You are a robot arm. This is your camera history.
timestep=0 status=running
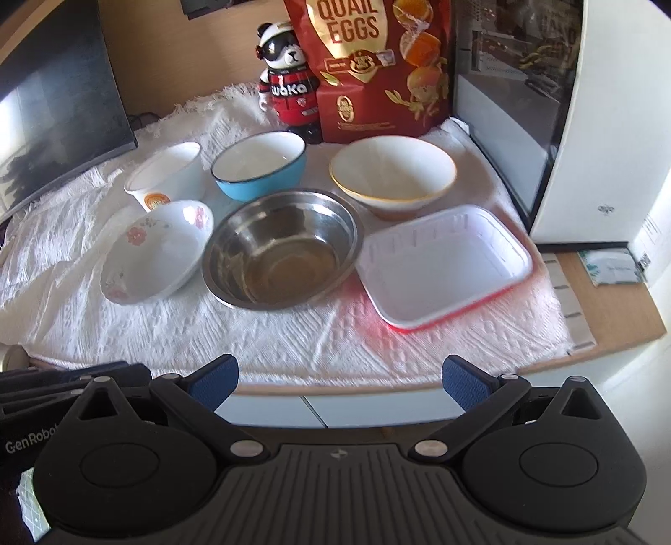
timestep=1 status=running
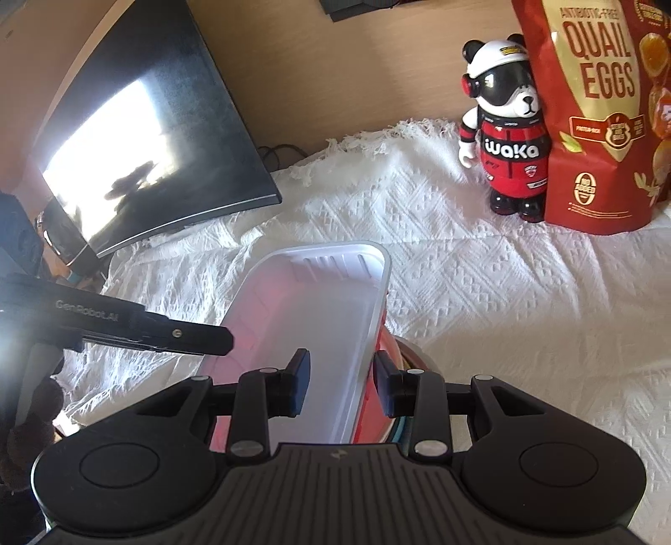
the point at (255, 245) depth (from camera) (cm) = 46.6
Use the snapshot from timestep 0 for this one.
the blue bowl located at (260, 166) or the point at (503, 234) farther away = blue bowl located at (260, 166)
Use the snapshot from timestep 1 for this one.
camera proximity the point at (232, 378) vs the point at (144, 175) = point at (232, 378)
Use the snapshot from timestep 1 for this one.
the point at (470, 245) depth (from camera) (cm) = 38.5
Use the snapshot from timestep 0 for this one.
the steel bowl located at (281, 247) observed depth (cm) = 38.0
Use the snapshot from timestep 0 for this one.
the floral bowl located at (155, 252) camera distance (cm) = 40.9
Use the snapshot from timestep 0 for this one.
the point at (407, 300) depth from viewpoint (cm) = 31.2
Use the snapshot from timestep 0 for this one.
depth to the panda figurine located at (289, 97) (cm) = 45.8
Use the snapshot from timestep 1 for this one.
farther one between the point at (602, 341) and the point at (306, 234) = point at (306, 234)
